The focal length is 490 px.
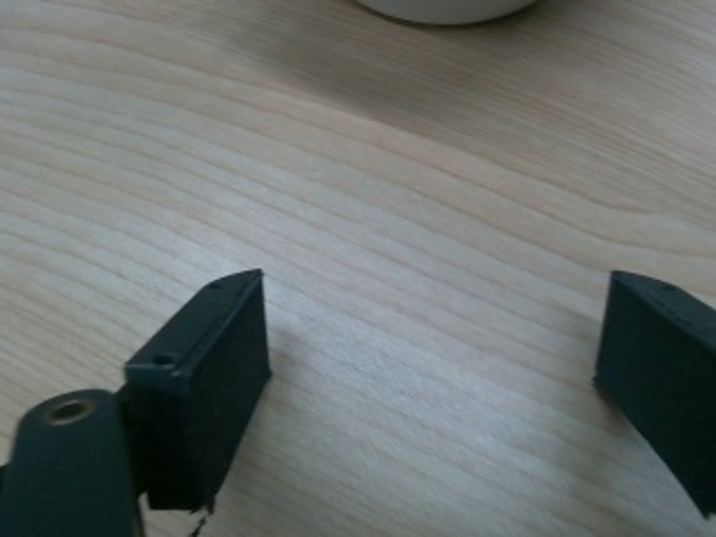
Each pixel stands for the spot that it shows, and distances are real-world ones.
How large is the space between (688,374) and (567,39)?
0.119m

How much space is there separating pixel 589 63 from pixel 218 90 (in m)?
0.112

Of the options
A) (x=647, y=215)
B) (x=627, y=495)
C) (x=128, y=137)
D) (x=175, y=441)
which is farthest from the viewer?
(x=128, y=137)

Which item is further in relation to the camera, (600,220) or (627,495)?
(600,220)

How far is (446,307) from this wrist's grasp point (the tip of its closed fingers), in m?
0.007

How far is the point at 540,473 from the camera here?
10.0cm

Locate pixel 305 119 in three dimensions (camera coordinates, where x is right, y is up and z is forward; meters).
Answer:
(-0.015, 0.042, 0.140)

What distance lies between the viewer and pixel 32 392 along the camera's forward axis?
4.50 inches

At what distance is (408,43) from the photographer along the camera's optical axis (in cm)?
15.1

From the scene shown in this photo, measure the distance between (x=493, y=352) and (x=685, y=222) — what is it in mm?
62

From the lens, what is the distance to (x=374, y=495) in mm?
100

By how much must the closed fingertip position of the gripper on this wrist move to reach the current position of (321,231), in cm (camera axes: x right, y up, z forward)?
(-2.6, 1.8, 1.4)

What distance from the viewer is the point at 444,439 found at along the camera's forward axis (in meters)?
0.104

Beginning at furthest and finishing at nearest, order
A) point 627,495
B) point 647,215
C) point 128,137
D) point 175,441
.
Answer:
point 128,137 > point 647,215 > point 627,495 > point 175,441

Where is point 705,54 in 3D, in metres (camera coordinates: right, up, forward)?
(0.107, 0.066, 0.141)

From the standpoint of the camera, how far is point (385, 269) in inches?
4.75

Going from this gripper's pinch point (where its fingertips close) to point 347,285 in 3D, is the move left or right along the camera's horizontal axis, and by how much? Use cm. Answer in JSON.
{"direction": "left", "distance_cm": 1.9}

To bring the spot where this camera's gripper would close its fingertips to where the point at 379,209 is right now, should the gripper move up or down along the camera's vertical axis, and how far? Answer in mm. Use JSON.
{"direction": "up", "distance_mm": 24}

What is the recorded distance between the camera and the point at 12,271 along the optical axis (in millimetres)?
127

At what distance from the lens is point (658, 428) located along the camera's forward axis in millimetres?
75

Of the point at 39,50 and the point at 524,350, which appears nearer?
the point at 524,350

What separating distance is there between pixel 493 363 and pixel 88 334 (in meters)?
0.096

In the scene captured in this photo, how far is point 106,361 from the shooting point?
11.6cm

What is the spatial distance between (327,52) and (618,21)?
0.093 meters

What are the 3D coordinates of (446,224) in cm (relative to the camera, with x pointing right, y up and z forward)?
(2.3, 1.1, 12.4)

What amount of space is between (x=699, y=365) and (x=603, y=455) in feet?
0.144

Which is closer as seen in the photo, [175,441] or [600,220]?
[175,441]
